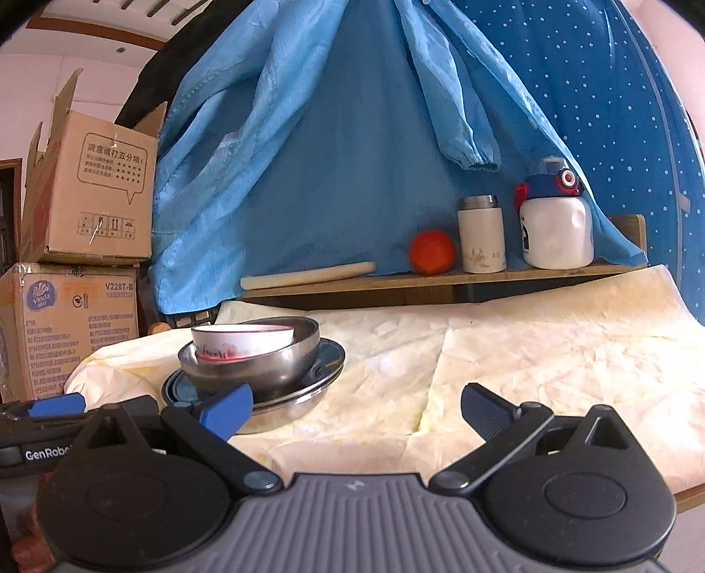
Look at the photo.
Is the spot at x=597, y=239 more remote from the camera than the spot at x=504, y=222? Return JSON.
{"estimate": false}
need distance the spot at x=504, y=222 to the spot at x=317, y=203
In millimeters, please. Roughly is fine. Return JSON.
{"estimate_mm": 316}
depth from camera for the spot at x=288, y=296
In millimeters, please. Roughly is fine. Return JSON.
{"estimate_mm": 554}
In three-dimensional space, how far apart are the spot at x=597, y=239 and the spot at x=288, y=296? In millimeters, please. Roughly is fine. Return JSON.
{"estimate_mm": 505}
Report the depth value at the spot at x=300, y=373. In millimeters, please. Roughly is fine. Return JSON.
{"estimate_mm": 241}
